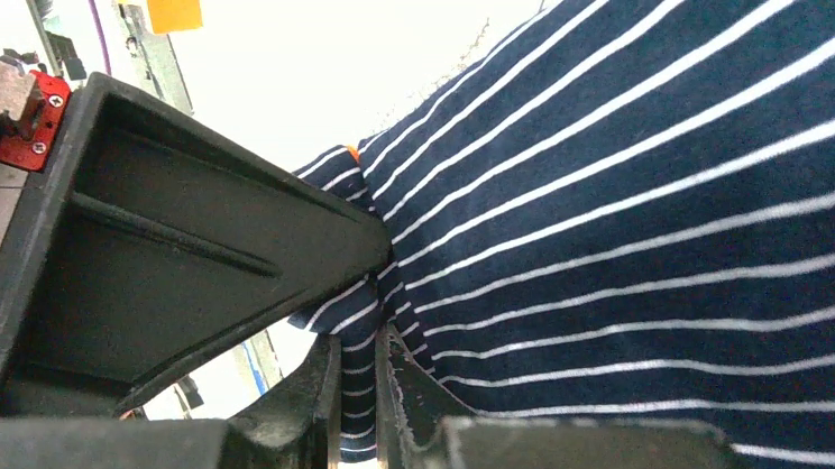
the cloth located at [598, 190] side-to-side offset (centimeters; positive means left): -4.2
